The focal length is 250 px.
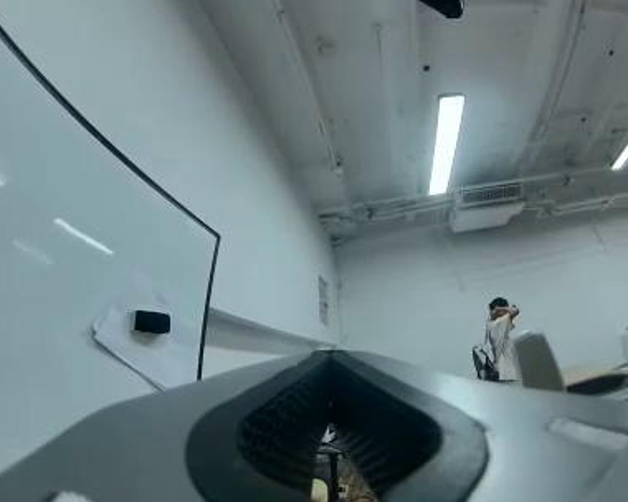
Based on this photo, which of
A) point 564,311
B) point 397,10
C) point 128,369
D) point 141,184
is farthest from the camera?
point 564,311

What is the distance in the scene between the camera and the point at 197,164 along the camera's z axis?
1.162m

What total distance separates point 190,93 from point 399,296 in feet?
10.778

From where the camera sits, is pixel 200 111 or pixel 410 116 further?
pixel 410 116

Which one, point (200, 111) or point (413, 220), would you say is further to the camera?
point (413, 220)

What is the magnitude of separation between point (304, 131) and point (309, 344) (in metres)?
2.225

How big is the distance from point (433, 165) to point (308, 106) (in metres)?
1.327

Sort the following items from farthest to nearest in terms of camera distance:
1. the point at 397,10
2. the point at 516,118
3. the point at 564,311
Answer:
the point at 564,311 > the point at 516,118 > the point at 397,10

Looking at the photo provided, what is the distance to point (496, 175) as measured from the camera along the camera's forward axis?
2936mm

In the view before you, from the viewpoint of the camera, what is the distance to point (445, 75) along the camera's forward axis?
185.1cm

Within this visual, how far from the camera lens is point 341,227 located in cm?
364.2

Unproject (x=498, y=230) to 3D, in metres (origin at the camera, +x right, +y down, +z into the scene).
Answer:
(2.825, -0.291, 3.242)

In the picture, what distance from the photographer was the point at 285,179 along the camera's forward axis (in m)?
2.372

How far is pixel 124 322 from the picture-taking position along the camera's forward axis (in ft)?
1.817

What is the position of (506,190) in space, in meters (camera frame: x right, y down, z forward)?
(2.533, -0.779, 2.684)

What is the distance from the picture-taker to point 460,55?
1.663 metres

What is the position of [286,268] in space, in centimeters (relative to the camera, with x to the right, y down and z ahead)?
(-22.7, 14.5, 207.1)

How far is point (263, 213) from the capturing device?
1.836 metres

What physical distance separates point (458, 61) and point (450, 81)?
213mm

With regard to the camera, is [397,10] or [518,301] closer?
[397,10]

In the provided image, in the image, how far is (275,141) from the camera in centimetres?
227.2

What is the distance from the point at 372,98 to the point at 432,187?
1.134 metres

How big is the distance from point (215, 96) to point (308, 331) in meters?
2.017
